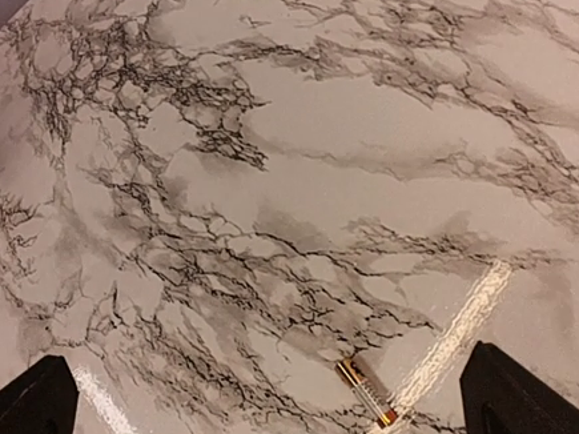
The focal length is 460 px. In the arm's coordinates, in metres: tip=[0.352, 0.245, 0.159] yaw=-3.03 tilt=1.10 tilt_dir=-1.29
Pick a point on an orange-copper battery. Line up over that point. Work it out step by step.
Orange-copper battery: at (353, 376)
Going straight down, the gripper lands at: (358, 407)
Error right in the picture ≈ -0.001 m
Error up in the picture ≈ 0.016 m
Picture right, in the arm's axes = (cos(yaw), sin(yaw)) = (cos(-3.03), sin(-3.03)) = (-0.994, -0.111)
Picture up, in the arm's axes = (-sin(yaw), cos(yaw)) = (0.111, -0.994)
Move = error right × picture right + error up × picture up = -0.001 × (-0.994, -0.111) + 0.016 × (0.111, -0.994) = (0.003, -0.016) m
Goal = tip + move = (0.352, 0.245) + (0.003, -0.016) = (0.355, 0.229) m
Distance to move = √(0.003² + (-0.016)²) = 0.016 m
Lined up before moving (within 0.02 m)? 0.016 < 0.02, so yes
